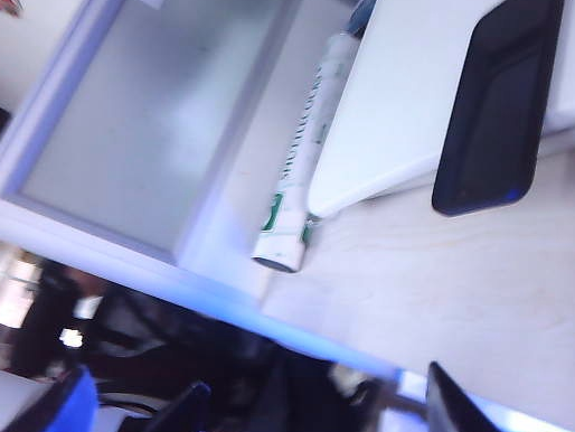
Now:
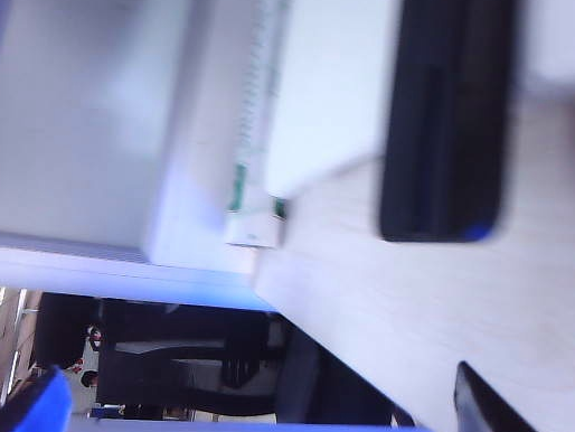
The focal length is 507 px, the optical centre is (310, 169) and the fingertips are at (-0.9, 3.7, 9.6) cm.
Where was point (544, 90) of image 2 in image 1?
[565, 121]
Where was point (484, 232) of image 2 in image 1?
[519, 197]
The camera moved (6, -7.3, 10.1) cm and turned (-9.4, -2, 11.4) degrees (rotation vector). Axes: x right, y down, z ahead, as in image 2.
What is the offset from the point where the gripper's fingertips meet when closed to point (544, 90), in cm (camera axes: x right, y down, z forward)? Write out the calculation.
In image 1: (565, 121)
Lens distortion: small
With the camera's turn undone = (565, 121) rotated by (9.4, 2, -11.4) degrees = (574, -21)
Shift in y = -21 − 90 = -111 px
Pixels from centre = -21 − 169 = -190 px
Depth = (focal length × move down − pixels from centre × move ahead) ÷ shift = (507 × (-7.3) − (-190) × 10.1) ÷ (-111) = (-3701.1 − (-1919)) ÷ (-111) = -1782.1 ÷ (-111) = 16.1 cm
Right of the camera = (x − centre x) × depth ÷ focal length = (544 − 310) × 16.1 ÷ 507 = 7.4 cm
Down from the camera = (y − centre y) × depth ÷ focal length = (90 − 169) × 16.1 ÷ 507 = -2.5 cm
Offset = (right, down, depth) − fingertips = (7.4, -2.5, 16.1) − (-0.9, 3.7, 9.6) = (8.3, -6.2, 6.5) cm
Between the fingers? no
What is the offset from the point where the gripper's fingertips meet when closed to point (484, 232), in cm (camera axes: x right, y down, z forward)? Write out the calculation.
In image 1: (519, 197)
Lens distortion: small
With the camera's turn undone = (519, 197) rotated by (9.4, 2, -11.4) degrees = (536, 69)
Shift in y = 69 − 232 = -163 px
Pixels from centre = 69 − 169 = -100 px
Depth = (focal length × move down − pixels from centre × move ahead) ÷ shift = (507 × (-7.3) − (-100) × 10.1) ÷ (-163) = (-3701.1 − (-1010)) ÷ (-163) = -2691.1 ÷ (-163) = 16.5 cm
Right of the camera = (x − centre x) × depth ÷ focal length = (484 − 310) × 16.5 ÷ 507 = 5.7 cm
Down from the camera = (y − centre y) × depth ÷ focal length = (232 − 169) × 16.5 ÷ 507 = 2.1 cm
Offset = (right, down, depth) − fingertips = (5.7, 2.1, 16.5) − (-0.9, 3.7, 9.6) = (6.6, -1.6, 6.9) cm
Between the fingers? no
